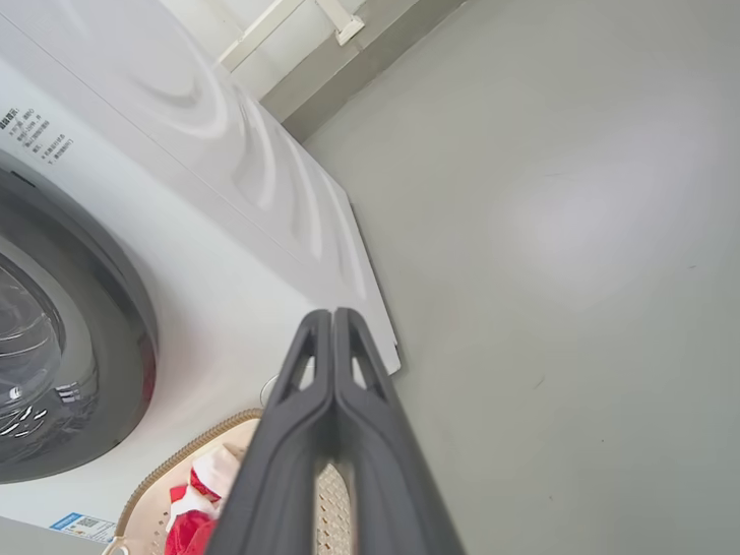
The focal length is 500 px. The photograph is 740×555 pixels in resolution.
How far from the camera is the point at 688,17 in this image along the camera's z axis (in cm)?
70.4

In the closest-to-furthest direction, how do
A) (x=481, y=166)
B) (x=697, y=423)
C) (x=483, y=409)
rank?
(x=697, y=423) → (x=483, y=409) → (x=481, y=166)

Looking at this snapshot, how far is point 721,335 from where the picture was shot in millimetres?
465

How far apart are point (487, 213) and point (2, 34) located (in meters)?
0.592

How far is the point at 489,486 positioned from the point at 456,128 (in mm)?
604

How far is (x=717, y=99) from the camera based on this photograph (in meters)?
0.607

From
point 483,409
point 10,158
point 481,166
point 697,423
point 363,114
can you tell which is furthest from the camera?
point 363,114

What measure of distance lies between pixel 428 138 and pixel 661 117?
383 millimetres

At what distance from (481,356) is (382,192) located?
409mm

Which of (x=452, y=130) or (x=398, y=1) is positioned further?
(x=398, y=1)

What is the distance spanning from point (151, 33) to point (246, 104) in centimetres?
18.2

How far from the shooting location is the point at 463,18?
1.093 meters

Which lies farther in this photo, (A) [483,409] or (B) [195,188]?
(A) [483,409]

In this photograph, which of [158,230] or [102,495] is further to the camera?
[102,495]

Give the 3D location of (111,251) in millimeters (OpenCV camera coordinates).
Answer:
(-225, -23, 412)

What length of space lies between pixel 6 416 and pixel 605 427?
0.656m

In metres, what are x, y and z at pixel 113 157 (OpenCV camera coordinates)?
(-0.205, -0.096, 0.379)

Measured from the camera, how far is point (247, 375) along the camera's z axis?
0.572 meters

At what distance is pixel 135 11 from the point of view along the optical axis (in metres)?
0.587

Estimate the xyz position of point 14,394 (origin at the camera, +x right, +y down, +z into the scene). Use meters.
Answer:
(-0.423, 0.140, 0.546)

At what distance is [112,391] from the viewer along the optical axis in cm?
49.2

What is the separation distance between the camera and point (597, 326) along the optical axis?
1.767ft

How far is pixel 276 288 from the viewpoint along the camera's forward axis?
499 mm
